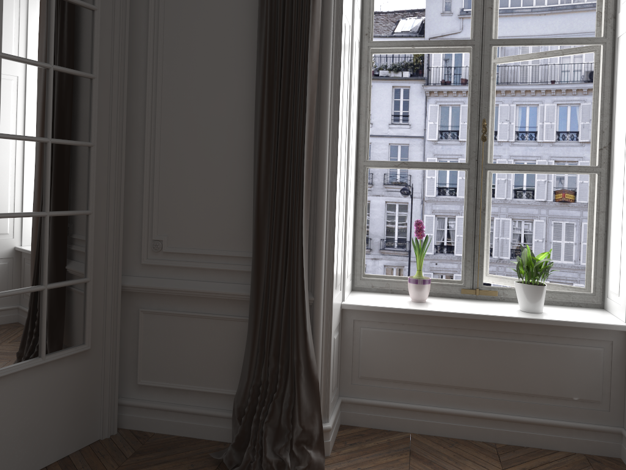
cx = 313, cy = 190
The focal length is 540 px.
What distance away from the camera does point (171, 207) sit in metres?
2.88

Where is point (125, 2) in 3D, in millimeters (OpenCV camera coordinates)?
(-970, -977, 2797)

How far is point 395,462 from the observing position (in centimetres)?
264

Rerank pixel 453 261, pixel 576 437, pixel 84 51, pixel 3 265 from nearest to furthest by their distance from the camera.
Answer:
pixel 3 265 < pixel 84 51 < pixel 576 437 < pixel 453 261

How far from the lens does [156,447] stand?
2.71 m

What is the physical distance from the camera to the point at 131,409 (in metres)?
2.90

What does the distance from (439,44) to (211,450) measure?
2.57 m

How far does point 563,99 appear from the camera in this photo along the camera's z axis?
5.73 m

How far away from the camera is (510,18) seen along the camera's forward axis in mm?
5894

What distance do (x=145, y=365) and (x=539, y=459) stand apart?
82.5 inches

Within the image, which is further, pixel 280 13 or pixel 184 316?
pixel 184 316

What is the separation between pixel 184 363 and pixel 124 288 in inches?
20.0

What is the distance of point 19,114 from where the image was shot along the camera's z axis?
2.33m

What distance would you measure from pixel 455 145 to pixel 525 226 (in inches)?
45.2

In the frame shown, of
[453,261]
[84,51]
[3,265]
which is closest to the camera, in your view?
[3,265]

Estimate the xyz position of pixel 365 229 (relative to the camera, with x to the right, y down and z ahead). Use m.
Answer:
(0.34, 0.25, 3.49)

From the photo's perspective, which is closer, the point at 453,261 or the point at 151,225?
the point at 151,225

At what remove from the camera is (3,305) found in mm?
2290

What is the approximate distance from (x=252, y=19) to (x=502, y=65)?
396 cm

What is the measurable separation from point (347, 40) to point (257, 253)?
1.21m

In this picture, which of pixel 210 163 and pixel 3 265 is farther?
pixel 210 163

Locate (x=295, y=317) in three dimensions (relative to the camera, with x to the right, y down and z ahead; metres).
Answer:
(-0.08, 0.61, 2.60)

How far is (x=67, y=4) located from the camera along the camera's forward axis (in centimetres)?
252
